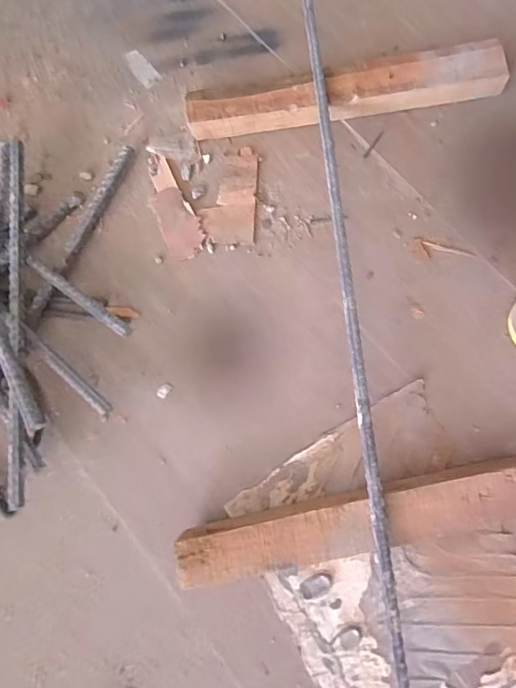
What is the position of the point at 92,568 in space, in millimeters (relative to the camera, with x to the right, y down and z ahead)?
(-144, 203, 518)

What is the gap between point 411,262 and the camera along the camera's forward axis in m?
0.472

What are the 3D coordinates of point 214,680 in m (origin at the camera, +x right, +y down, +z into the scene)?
(-0.027, 0.294, 0.485)

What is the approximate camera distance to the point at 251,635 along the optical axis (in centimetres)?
48.3

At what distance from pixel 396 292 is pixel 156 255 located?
0.265m

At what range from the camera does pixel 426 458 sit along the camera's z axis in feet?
1.479

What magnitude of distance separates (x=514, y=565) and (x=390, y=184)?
0.403 meters

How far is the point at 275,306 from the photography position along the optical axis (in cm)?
49.8

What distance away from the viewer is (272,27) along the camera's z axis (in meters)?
0.532

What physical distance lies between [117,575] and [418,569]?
0.285 metres

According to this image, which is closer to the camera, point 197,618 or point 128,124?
point 197,618

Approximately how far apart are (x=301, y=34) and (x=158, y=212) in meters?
0.279

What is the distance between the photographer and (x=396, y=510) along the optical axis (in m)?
0.420

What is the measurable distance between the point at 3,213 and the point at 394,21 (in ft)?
1.648

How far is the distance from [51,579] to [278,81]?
562 mm

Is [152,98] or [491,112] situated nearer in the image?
[491,112]

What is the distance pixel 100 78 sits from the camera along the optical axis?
0.575 meters

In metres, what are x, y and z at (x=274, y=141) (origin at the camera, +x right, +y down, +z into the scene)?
(0.023, -0.242, 0.515)

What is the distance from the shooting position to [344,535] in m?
0.429

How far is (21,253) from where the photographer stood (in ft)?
1.714
